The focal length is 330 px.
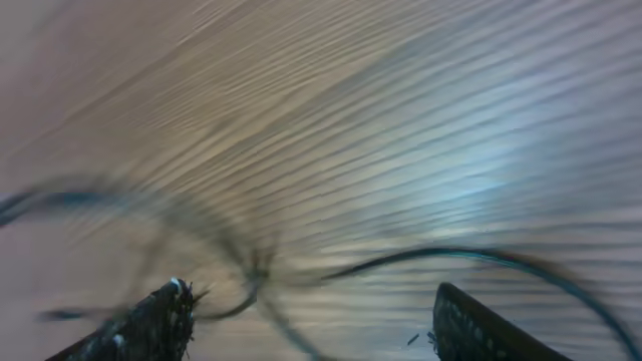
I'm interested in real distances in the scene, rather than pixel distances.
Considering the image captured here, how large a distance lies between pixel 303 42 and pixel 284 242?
0.497ft

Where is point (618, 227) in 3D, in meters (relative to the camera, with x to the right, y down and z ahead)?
(0.143, 0.023, 0.154)

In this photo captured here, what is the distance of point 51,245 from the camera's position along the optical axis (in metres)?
0.403

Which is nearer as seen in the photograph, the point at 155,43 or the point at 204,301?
the point at 204,301

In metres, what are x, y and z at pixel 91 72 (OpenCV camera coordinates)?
(-0.274, -0.129, 0.391)

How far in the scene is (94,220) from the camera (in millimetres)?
362

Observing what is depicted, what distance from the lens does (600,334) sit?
0.154 metres

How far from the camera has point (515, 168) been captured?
175 mm

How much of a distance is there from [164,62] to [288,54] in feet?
0.499

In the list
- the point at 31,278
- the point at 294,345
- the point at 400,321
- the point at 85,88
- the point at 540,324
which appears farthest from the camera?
the point at 31,278

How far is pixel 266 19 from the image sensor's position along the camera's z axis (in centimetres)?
26.6

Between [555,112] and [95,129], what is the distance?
43.6 centimetres

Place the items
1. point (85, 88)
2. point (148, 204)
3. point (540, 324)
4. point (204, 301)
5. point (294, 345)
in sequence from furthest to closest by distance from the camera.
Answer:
point (85, 88), point (148, 204), point (204, 301), point (294, 345), point (540, 324)

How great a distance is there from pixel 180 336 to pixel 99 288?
1.120 feet

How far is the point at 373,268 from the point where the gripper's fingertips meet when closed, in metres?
0.121

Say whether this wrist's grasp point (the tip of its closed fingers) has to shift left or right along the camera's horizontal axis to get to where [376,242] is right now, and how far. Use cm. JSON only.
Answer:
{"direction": "right", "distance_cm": 3.8}

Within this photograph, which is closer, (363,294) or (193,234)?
(363,294)

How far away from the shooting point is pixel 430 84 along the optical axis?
20.0cm

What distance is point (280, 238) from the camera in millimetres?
244

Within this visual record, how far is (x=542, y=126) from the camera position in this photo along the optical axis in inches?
6.73

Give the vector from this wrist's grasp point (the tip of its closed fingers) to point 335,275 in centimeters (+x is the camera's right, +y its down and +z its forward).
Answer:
(1.2, 3.0, 12.5)

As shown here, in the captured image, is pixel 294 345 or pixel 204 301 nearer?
pixel 294 345

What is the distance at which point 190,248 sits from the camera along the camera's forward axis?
288mm

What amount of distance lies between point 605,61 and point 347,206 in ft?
0.514

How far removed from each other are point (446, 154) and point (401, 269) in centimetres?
7.5

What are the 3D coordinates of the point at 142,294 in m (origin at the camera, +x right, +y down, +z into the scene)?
(-0.170, 0.112, 0.313)

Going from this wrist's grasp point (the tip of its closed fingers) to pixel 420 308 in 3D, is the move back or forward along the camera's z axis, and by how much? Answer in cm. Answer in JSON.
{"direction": "forward", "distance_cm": 9.8}
